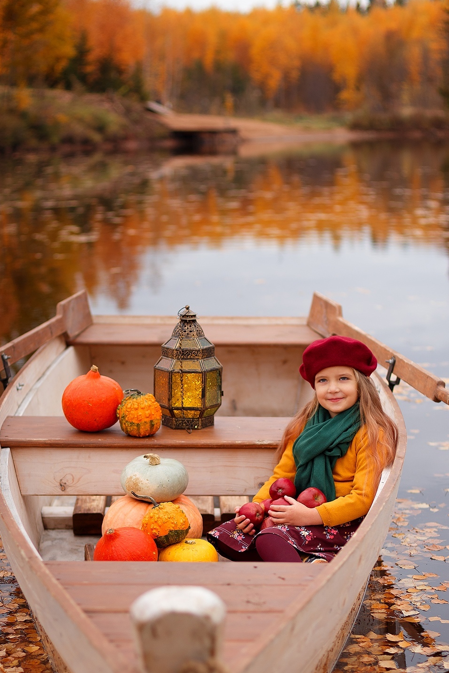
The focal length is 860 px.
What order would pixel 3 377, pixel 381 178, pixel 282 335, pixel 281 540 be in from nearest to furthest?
pixel 281 540
pixel 3 377
pixel 282 335
pixel 381 178

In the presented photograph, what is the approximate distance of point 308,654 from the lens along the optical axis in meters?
2.65

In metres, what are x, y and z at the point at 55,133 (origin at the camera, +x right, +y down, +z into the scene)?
(-8.07, -9.69, 40.97)

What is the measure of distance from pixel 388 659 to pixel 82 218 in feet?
53.6

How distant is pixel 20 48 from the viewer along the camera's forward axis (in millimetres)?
40951

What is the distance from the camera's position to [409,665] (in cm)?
346

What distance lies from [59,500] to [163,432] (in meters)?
1.23

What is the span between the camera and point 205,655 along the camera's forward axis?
1982mm

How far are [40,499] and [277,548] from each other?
172cm

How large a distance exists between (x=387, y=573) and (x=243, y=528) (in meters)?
1.03

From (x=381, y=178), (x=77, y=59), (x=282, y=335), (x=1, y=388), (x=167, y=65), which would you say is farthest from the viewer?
(x=167, y=65)

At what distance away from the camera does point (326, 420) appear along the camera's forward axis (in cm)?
376

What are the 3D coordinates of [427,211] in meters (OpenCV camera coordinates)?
(4.51, -2.79, 19.18)

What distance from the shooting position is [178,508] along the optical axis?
3524 mm

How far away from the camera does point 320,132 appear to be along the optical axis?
68.1m

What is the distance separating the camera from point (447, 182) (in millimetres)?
24450

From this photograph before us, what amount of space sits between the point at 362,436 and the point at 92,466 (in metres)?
1.28

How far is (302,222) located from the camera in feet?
60.3

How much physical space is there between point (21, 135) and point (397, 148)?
2003 centimetres

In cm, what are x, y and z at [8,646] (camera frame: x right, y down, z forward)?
(-92, 132, 364)

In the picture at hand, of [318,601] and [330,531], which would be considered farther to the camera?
[330,531]

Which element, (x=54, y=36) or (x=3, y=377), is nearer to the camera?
(x=3, y=377)

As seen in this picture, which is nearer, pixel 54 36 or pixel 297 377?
pixel 297 377
